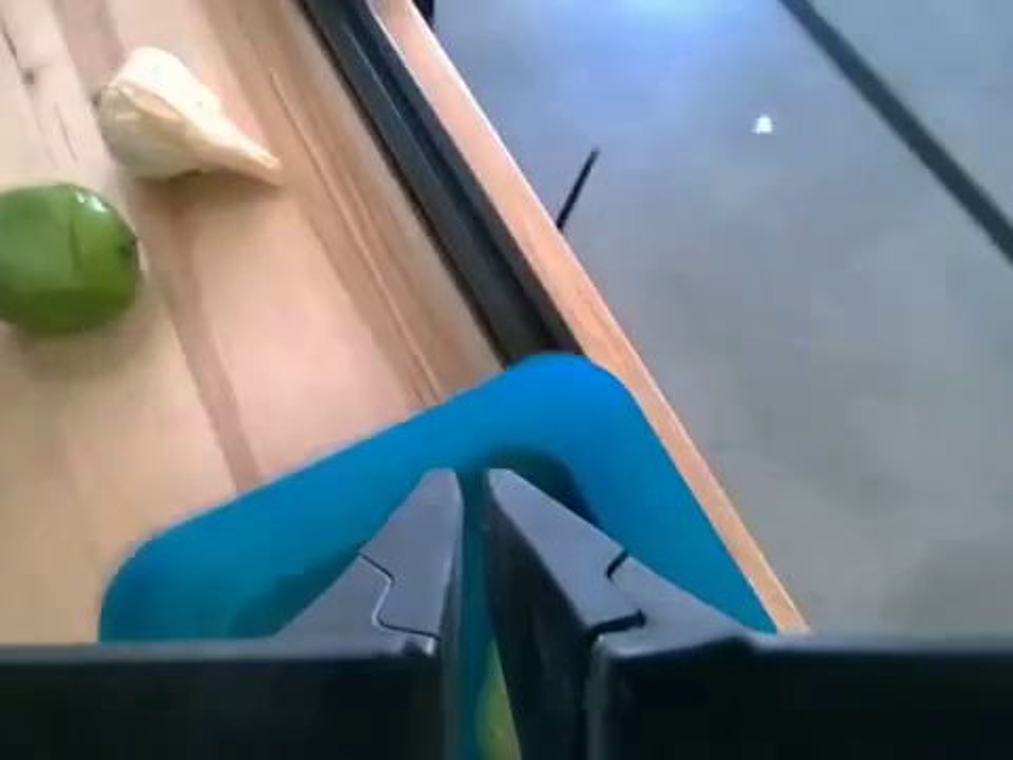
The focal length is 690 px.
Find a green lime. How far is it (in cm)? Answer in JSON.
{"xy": [47, 243], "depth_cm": 19.8}
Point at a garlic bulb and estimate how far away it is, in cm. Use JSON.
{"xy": [167, 129], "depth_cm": 22.6}
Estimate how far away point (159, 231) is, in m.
0.241
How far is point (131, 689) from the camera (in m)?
0.034
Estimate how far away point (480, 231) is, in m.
0.228
